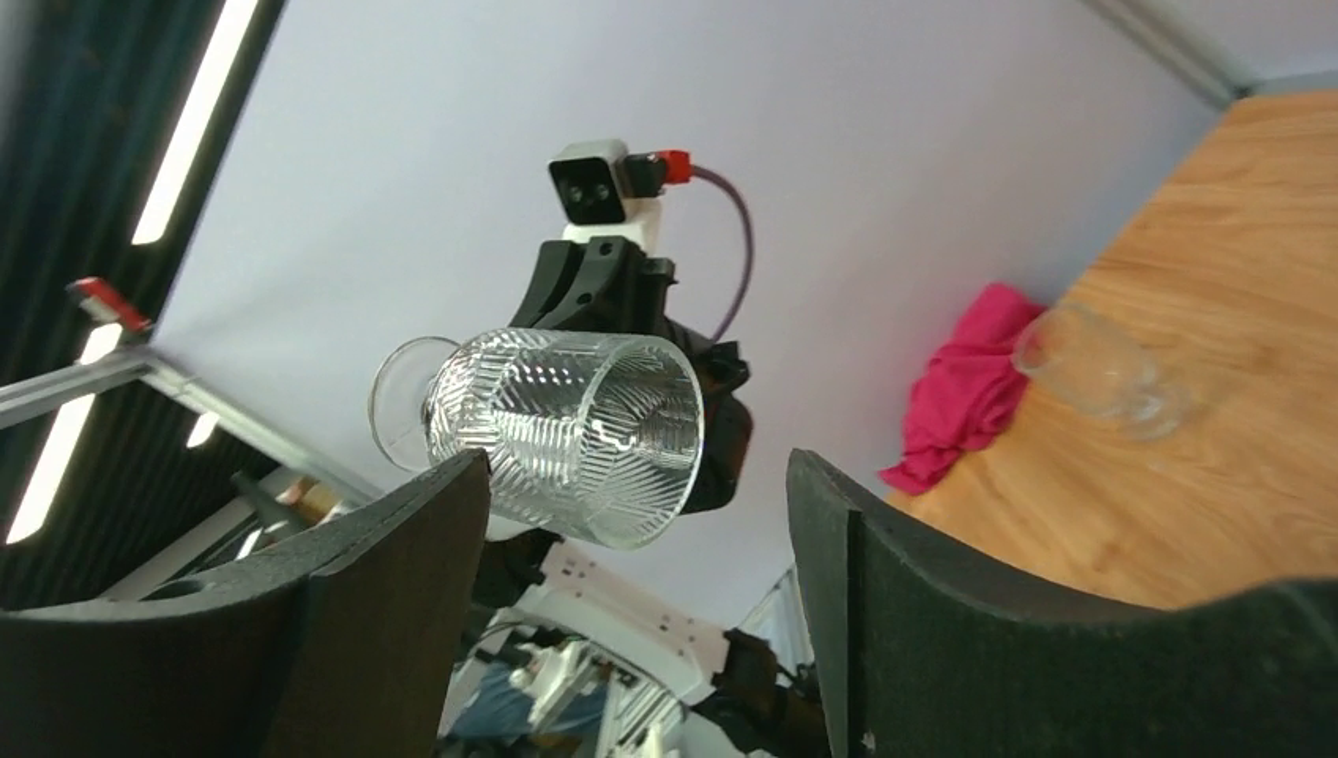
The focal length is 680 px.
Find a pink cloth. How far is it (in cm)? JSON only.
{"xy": [967, 387], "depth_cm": 75.6}
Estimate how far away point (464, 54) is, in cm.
79.0
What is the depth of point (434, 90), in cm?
80.5
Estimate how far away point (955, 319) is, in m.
0.847
